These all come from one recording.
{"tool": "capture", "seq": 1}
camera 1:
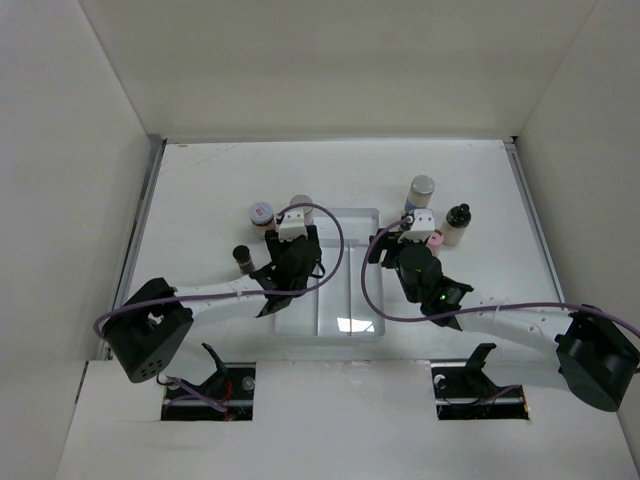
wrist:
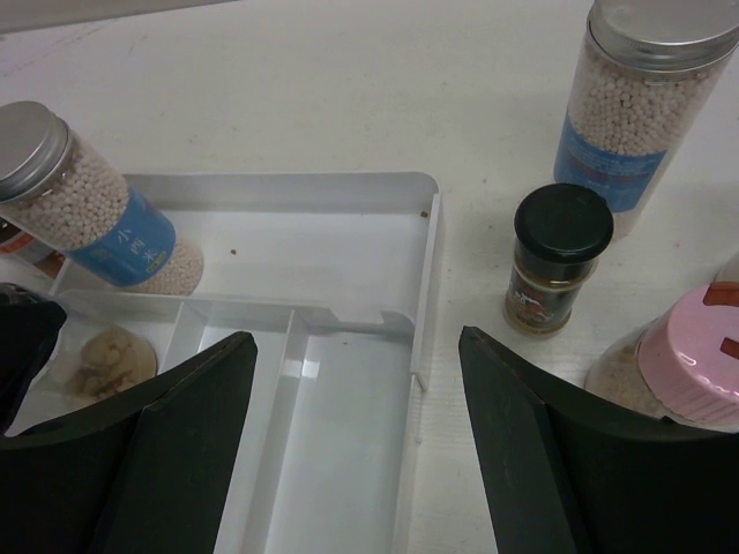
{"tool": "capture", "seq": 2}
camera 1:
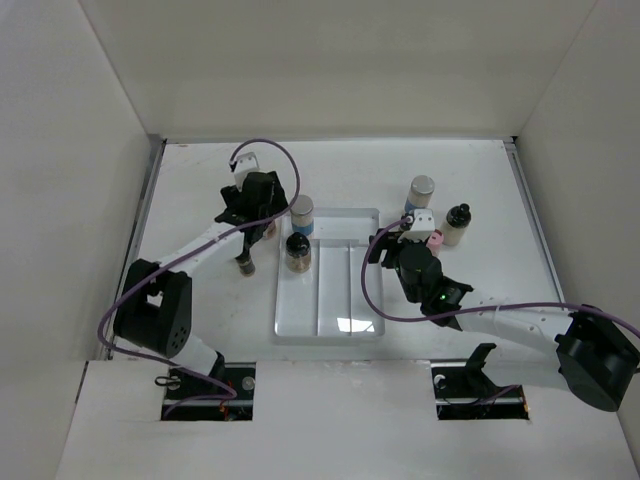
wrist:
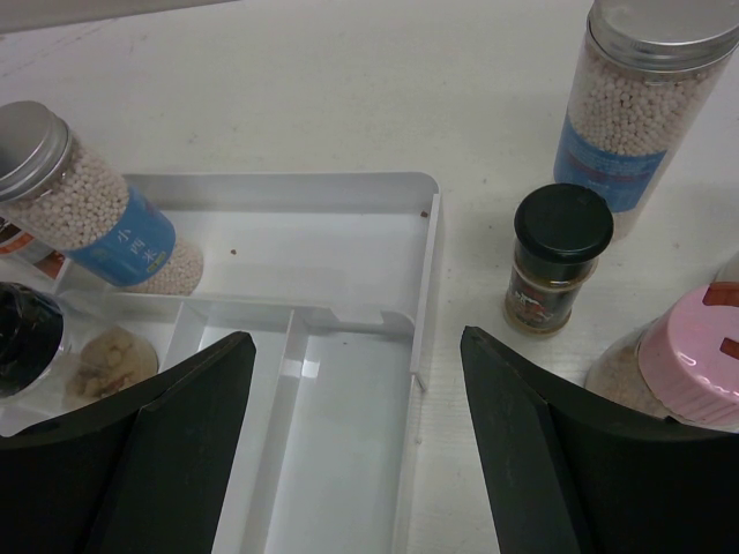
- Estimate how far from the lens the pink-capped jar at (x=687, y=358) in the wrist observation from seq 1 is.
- That's 15.9 cm.
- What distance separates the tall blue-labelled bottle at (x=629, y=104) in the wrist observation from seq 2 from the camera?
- The camera is 19.9 cm from the tall blue-labelled bottle at (x=629, y=104) in the wrist observation from seq 2.
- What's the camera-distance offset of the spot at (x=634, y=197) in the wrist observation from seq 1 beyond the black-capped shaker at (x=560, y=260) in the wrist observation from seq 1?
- Looks like 6.1 cm.
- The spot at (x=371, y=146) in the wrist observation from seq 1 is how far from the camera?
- Roughly 37.6 cm from the viewpoint.
